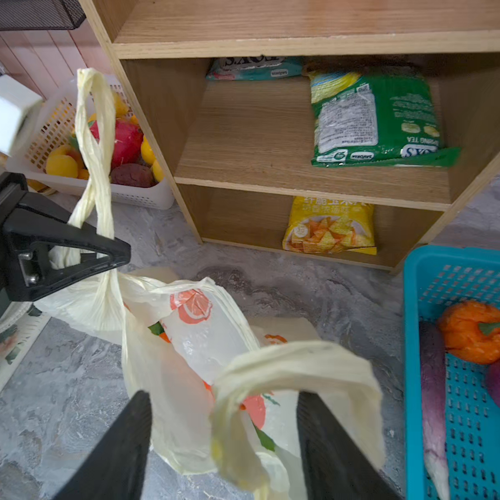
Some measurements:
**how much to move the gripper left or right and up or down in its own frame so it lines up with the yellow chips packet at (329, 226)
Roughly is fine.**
The sideways and vertical offset from the gripper's axis to the yellow chips packet at (329, 226) is 17 centimetres to the right and 8 centimetres down.

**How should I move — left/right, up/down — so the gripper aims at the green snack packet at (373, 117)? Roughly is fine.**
I'd say 16 centimetres to the right and 7 centimetres up.

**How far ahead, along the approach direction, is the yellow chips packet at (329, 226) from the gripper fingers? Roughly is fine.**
About 33 centimetres, forward only.

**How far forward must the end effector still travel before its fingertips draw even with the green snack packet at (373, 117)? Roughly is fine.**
The green snack packet at (373, 117) is 25 centimetres ahead.

